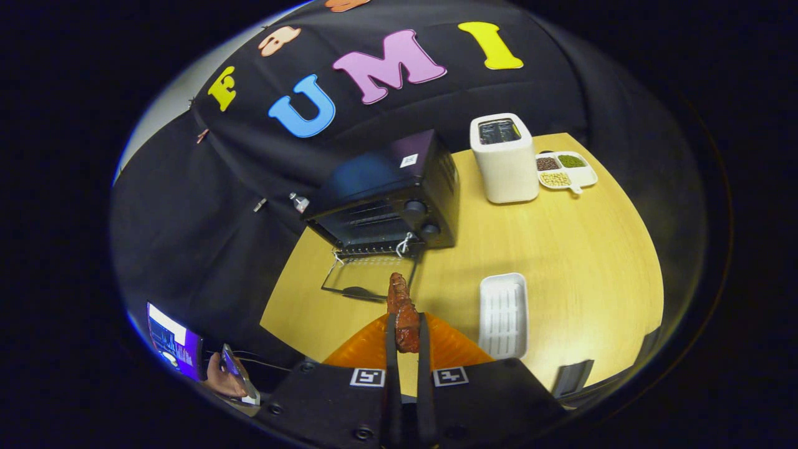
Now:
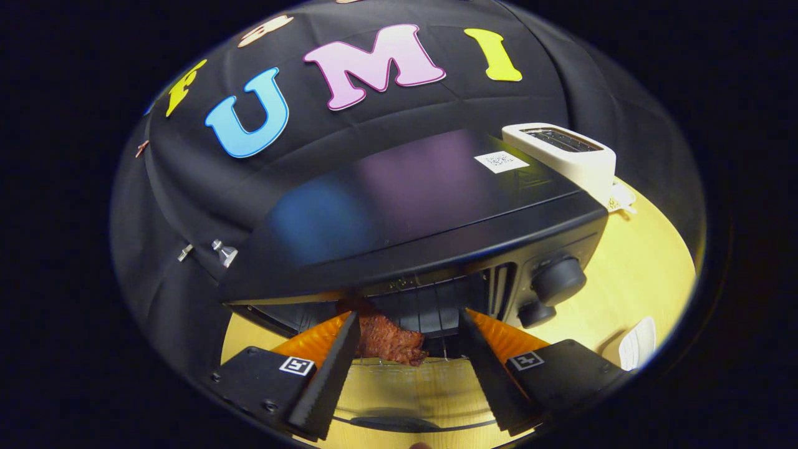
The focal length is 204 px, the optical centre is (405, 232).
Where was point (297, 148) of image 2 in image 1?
[347, 130]
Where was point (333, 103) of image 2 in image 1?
[365, 99]
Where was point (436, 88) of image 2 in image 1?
[441, 83]
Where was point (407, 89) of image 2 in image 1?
[418, 85]
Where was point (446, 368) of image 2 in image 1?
[401, 261]
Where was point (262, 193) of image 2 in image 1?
[324, 160]
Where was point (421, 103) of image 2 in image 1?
[431, 95]
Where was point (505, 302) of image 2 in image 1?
[402, 217]
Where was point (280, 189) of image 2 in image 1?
[337, 157]
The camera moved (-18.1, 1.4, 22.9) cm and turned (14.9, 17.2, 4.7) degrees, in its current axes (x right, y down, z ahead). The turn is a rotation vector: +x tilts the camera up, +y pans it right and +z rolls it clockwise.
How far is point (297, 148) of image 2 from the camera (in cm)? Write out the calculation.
Match in image 1: (347, 130)
Lens distortion: too large to triangulate
Depth by eye ≈ 49.9 cm
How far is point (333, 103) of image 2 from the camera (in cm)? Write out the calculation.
Match in image 1: (365, 99)
Lens distortion: too large to triangulate
Depth by eye ≈ 43.0 cm
